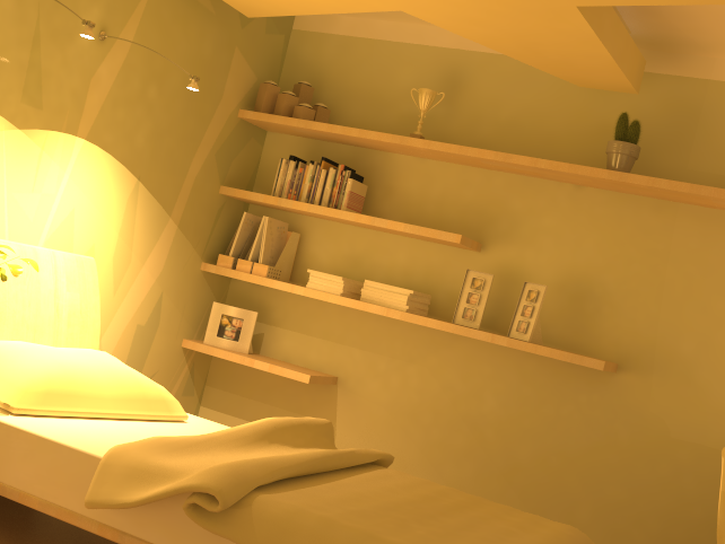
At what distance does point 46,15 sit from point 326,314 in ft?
6.58

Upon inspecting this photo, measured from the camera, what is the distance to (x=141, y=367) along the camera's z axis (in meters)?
4.82

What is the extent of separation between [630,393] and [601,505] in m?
0.51

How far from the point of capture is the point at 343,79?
17.1ft

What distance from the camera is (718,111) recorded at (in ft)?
14.4

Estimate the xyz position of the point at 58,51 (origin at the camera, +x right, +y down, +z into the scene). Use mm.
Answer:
(-1188, -862, 3934)

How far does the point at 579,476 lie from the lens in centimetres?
447

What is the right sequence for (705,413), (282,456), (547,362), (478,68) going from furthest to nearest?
(478,68) > (547,362) > (705,413) > (282,456)

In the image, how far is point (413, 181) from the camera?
4.98m

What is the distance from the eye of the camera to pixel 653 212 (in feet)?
14.7

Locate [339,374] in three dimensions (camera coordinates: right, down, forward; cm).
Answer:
(-12, 51, 502)

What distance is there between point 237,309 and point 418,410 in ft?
3.43

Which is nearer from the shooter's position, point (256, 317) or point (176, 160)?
point (176, 160)

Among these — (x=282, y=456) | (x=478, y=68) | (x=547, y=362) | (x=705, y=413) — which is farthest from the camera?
(x=478, y=68)

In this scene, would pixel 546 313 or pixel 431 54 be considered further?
pixel 431 54

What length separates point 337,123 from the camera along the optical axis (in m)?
5.20

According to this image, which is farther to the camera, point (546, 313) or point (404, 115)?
point (404, 115)

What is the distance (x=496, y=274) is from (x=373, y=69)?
127cm

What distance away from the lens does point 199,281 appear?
510cm

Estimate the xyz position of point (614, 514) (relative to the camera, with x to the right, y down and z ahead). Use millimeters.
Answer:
(1111, 1066, 4386)

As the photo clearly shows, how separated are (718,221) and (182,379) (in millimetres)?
2713

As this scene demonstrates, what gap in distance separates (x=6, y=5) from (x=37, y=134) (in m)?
0.51

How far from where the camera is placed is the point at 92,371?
3.52 m
